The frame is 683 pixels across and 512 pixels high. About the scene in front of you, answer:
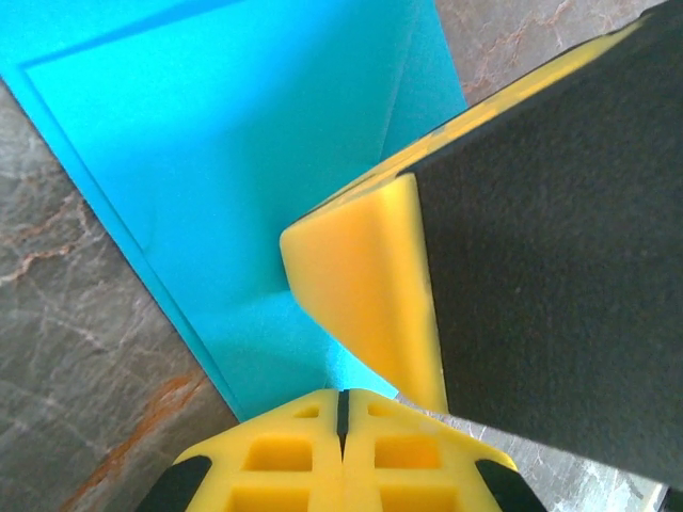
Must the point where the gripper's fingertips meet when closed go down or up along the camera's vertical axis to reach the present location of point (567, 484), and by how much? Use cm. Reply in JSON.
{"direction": "down", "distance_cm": 5.5}

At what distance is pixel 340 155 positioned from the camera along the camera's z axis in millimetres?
93

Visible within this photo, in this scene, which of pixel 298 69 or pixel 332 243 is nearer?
pixel 332 243

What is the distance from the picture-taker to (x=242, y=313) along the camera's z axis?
8.1 centimetres

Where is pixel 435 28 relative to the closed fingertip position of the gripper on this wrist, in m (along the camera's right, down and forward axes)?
(0.025, -0.094, 0.015)

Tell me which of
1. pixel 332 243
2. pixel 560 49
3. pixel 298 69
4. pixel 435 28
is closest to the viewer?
pixel 332 243

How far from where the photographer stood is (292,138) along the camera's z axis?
85mm

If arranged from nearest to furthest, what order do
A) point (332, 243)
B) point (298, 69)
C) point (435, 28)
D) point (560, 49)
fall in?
1. point (332, 243)
2. point (298, 69)
3. point (435, 28)
4. point (560, 49)

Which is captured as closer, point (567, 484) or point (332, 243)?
point (332, 243)

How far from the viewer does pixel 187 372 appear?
0.08m

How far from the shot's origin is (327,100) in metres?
0.09

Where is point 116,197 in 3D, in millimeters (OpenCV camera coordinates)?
(-35, -10, 67)

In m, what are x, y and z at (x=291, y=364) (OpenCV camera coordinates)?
(-0.009, 0.023, 0.088)

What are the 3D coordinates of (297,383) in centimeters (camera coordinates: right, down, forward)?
(-0.8, 2.7, 8.9)

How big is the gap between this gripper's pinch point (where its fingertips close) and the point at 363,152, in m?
0.06

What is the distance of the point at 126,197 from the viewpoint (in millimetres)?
68

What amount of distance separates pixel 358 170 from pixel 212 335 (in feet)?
0.16

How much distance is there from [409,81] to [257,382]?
0.08m

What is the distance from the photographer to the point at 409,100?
0.342ft

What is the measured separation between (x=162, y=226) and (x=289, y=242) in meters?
0.02

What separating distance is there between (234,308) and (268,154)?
0.03m

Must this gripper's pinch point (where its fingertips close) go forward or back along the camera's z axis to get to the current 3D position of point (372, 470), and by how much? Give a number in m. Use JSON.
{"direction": "back", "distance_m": 0.034}

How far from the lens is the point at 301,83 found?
0.09m

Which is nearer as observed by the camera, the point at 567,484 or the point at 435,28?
the point at 435,28

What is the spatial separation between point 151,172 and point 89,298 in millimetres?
23

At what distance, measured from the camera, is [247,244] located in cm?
8.1

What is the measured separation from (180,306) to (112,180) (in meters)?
0.02
